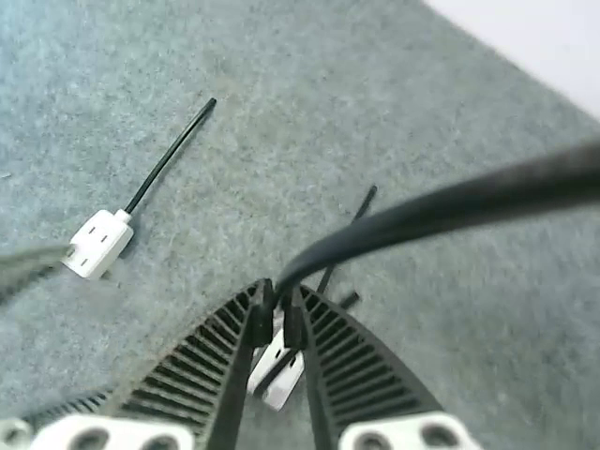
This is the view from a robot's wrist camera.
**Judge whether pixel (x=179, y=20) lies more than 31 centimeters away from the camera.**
Yes.

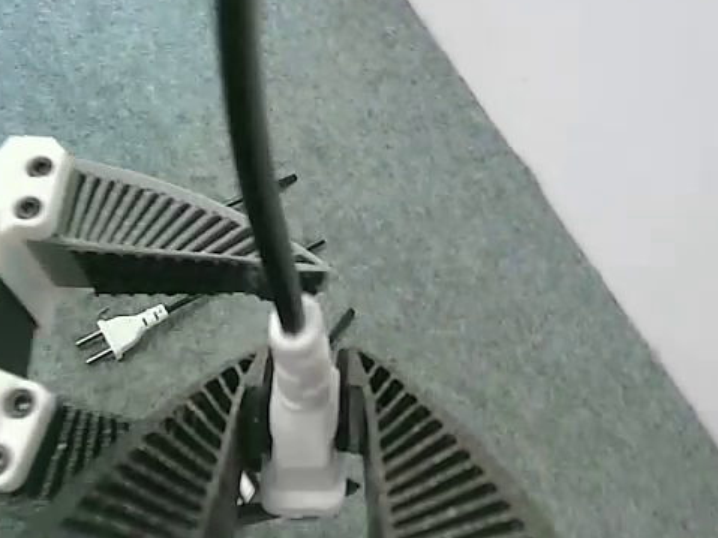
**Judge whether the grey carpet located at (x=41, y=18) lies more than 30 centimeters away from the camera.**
Yes.

